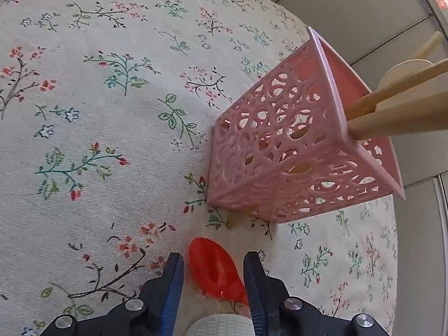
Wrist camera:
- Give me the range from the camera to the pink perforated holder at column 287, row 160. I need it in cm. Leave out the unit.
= 10
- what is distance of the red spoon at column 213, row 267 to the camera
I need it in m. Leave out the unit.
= 0.14
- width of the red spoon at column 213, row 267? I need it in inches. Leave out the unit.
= 1
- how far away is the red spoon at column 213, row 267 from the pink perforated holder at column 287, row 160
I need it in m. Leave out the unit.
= 0.08
